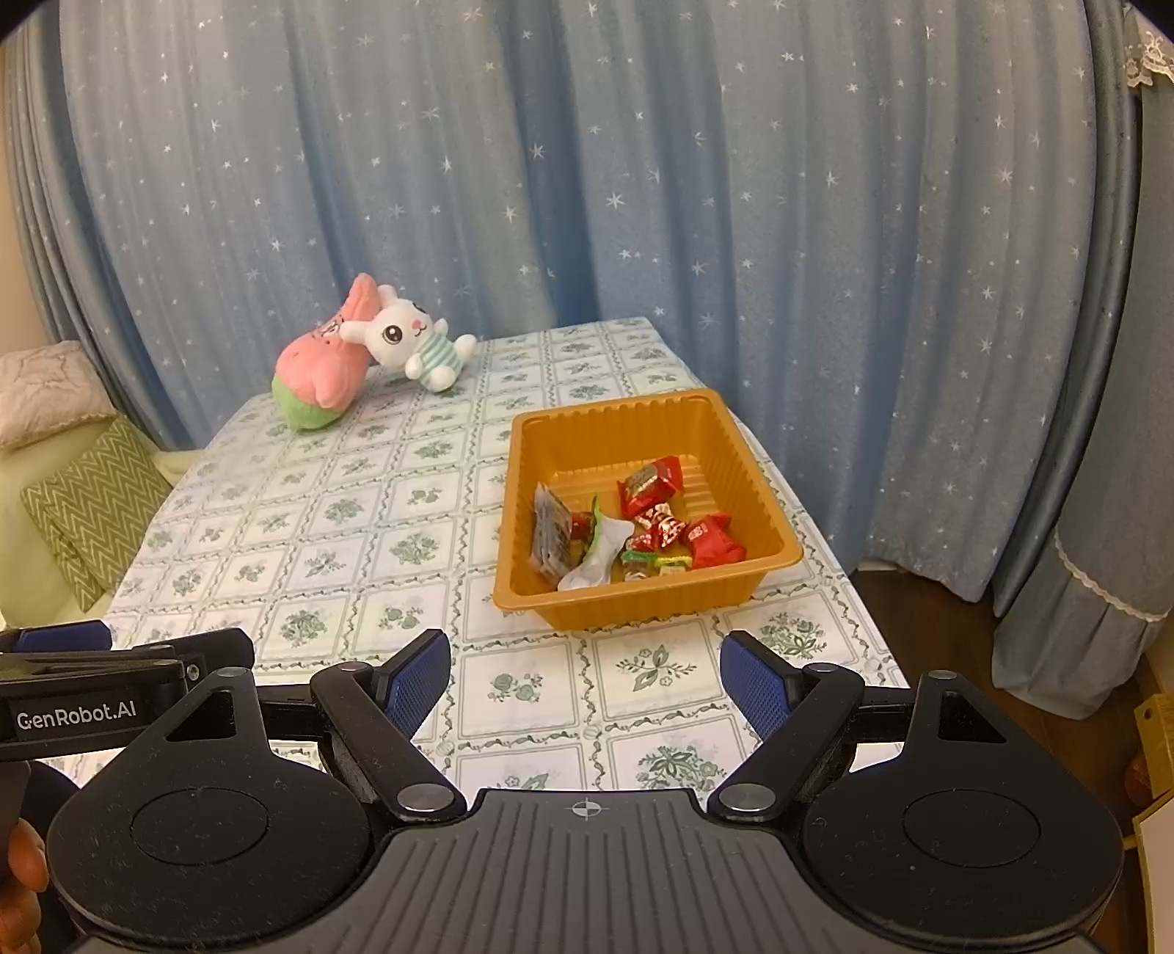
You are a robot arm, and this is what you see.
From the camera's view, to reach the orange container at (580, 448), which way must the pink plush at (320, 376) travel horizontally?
Right.
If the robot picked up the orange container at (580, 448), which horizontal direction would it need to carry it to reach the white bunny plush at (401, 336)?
Left.
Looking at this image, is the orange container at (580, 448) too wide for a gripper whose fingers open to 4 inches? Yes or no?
Yes.
